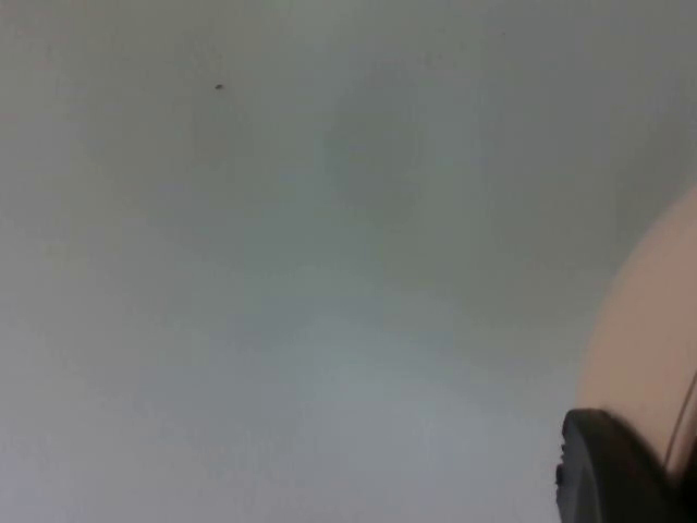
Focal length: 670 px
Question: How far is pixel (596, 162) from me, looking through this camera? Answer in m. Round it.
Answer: The camera is 0.26 meters from pixel (596, 162).

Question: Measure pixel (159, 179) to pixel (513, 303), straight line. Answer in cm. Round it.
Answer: Estimated: 14 centimeters.

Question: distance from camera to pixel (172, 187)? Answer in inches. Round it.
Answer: Estimated at 10 inches.

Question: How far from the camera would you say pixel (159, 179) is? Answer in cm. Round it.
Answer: Roughly 24 centimeters from the viewpoint.

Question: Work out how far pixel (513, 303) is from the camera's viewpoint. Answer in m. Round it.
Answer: Looks like 0.26 meters.

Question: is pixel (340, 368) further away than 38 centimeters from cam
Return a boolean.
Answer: false

